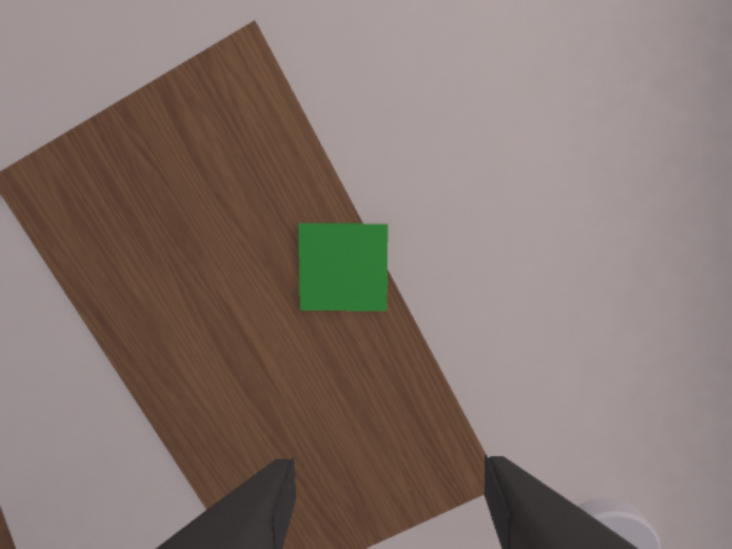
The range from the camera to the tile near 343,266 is 42.4 cm.
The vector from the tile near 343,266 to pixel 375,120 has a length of 12.4 cm.
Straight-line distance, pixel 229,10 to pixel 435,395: 36.6 cm.
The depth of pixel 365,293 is 42.8 cm.
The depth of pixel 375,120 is 40.8 cm.
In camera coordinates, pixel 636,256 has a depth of 42.5 cm.
